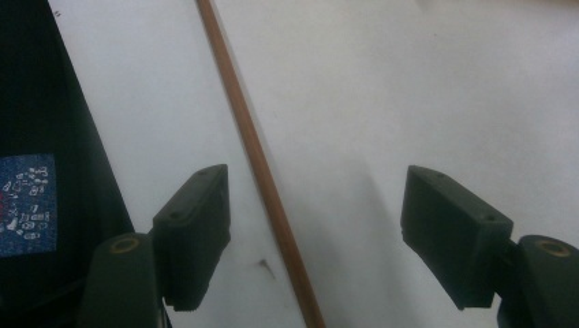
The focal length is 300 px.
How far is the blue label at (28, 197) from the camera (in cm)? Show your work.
Actual span ≈ 4.9 cm
Endpoints: (28, 156), (28, 253)
Span in the image = 253 − 156 = 97 px
Depth = focal length × actual span ÷ span in the image = 300 × 4.9 ÷ 97 = 15.2 cm
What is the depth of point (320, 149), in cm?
12.8
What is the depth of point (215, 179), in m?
0.09
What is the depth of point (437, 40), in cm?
12.9
